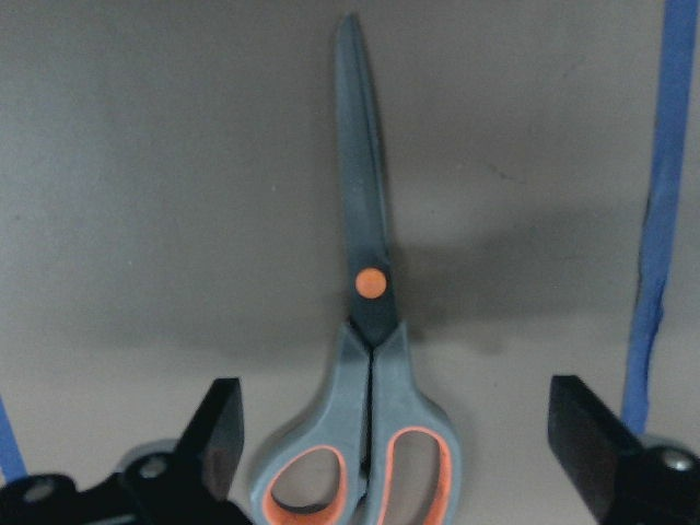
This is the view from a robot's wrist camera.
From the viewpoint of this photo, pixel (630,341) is 0.179 m away.
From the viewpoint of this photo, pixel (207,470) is 0.100 m away.
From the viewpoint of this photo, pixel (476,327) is 0.176 m away.
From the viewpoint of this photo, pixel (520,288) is 0.174 m away.
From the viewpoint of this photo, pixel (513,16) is 0.153 m away.
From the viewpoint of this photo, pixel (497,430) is 0.186 m away.
